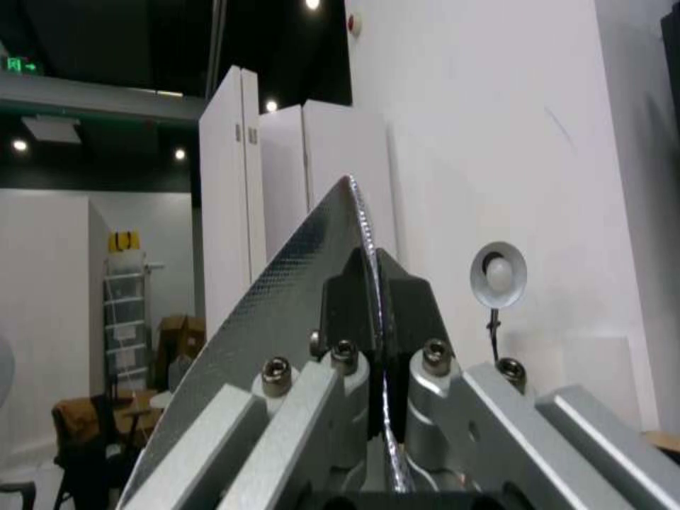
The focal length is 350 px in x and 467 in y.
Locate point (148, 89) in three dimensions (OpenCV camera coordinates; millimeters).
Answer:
(-2327, -1541, 4131)

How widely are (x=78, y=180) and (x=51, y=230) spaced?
2229 mm

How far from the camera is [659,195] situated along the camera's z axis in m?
0.854

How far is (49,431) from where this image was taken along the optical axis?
112.96 inches

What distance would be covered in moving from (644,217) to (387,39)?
3.986 ft

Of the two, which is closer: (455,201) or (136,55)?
(455,201)

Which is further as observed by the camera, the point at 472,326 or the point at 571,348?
the point at 472,326

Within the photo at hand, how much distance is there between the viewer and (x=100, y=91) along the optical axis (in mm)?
3823

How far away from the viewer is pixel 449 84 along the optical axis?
1299mm

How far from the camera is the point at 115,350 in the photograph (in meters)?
3.521

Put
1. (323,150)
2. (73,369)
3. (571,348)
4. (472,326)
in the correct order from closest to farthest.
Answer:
(571,348)
(472,326)
(323,150)
(73,369)

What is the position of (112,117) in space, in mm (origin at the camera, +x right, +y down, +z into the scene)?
(-2621, -1221, 3926)

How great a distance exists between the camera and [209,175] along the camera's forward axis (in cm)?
141.5

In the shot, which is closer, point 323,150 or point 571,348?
point 571,348

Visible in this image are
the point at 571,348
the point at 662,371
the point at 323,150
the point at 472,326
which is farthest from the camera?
the point at 323,150

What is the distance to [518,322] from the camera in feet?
3.481

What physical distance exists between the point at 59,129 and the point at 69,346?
2937 millimetres

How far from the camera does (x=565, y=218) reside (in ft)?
3.033

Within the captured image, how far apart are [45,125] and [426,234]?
549.7 centimetres

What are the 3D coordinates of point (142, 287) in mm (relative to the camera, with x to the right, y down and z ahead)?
(-2147, 230, 3719)

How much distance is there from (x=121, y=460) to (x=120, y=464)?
0.037m

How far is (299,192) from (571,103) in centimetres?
96.9

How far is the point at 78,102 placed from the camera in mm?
3726
